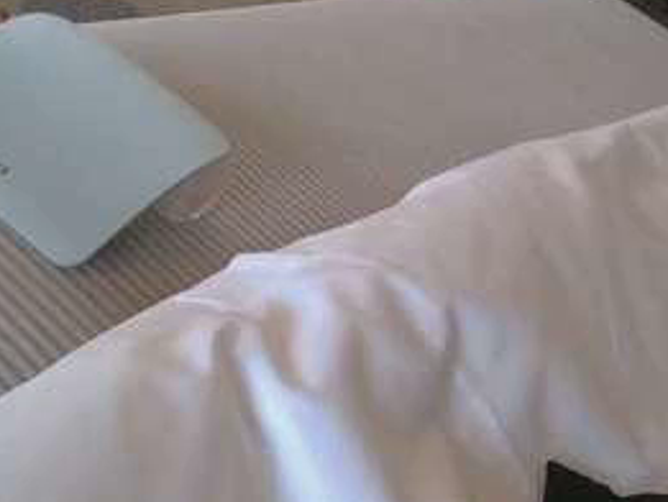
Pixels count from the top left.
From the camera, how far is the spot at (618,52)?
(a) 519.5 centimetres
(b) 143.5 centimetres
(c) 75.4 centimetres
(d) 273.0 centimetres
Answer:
(b)
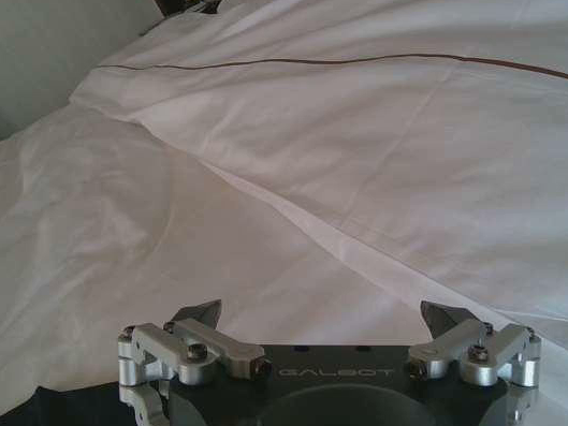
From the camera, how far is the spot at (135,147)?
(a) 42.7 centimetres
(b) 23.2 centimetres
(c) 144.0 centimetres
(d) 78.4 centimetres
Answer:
(d)
